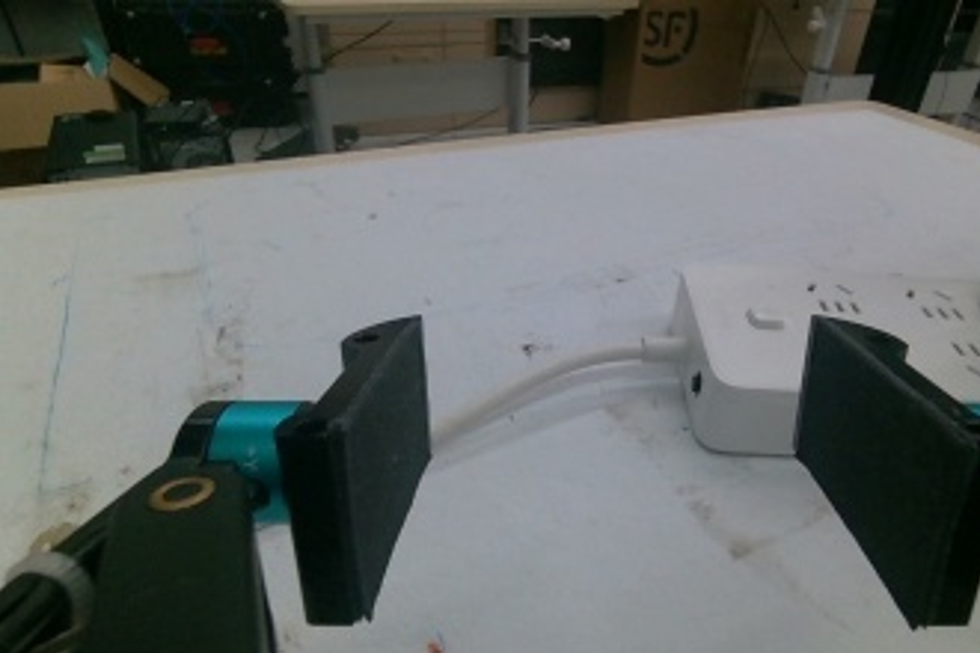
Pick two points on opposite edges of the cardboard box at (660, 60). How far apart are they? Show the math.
Physical size ~ 56.6 cm
Edges: (604, 60), (743, 60)
Size in the image = 743 - 604 = 139 px
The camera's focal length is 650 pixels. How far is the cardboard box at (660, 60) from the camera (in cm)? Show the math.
Distance = focal length * physical size / size in the image = 650 * 56.6 / 139 = 264.7 cm
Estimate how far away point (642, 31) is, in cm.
238.6
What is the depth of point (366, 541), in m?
0.082
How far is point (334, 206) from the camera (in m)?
0.379
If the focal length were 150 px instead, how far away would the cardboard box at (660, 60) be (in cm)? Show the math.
Distance = focal length * physical size / size in the image = 150 * 56.6 / 139 = 61.1 cm
